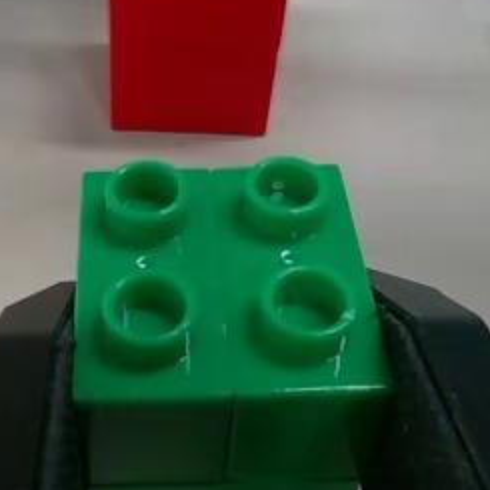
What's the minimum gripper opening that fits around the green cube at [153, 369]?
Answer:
1.6 centimeters
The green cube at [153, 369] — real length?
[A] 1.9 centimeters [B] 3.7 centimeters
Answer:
B
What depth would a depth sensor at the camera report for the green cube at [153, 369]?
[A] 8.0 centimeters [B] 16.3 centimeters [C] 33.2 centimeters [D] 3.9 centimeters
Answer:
A
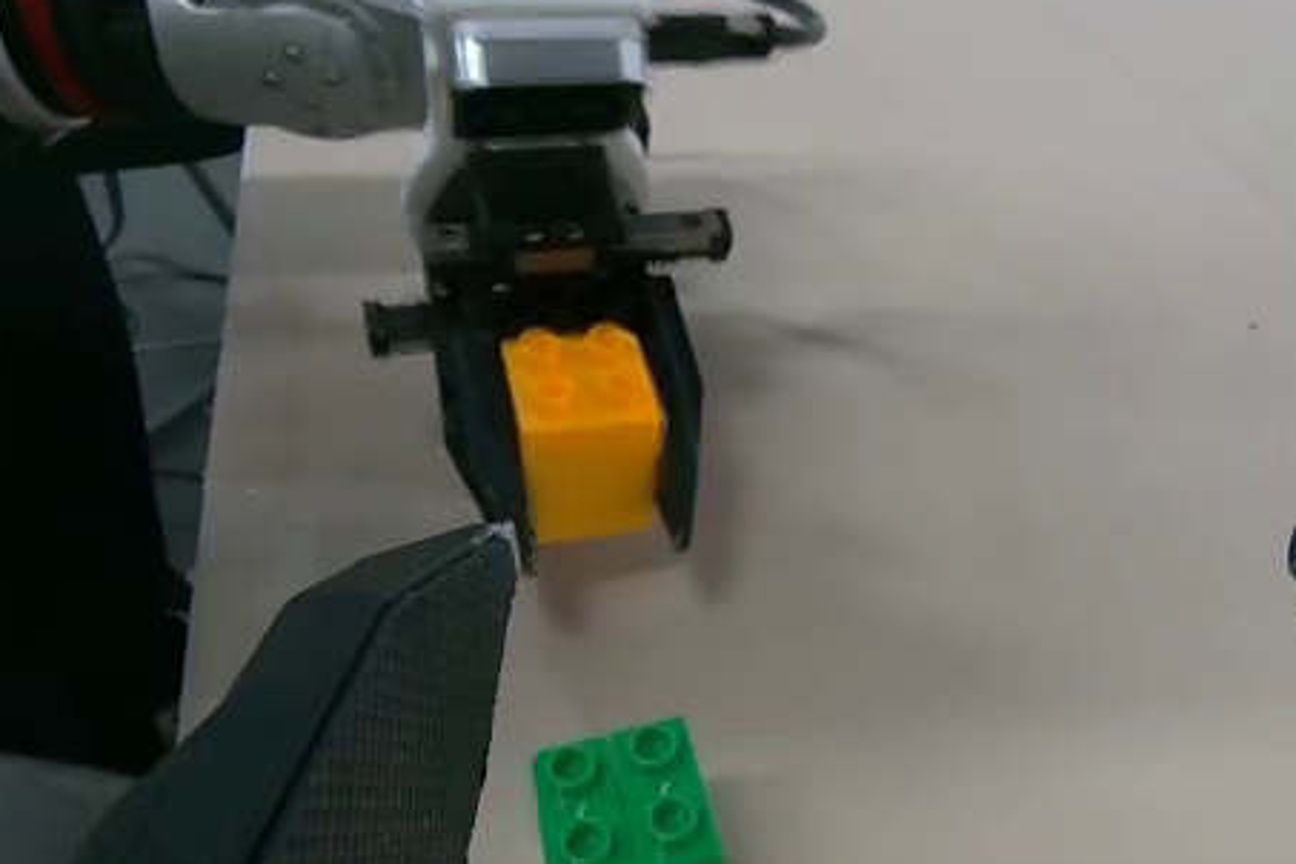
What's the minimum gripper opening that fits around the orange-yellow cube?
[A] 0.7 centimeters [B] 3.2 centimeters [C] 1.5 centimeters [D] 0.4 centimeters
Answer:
B
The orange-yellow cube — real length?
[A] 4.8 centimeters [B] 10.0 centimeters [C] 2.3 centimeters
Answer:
A
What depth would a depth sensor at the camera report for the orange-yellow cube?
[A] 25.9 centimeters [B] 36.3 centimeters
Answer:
A
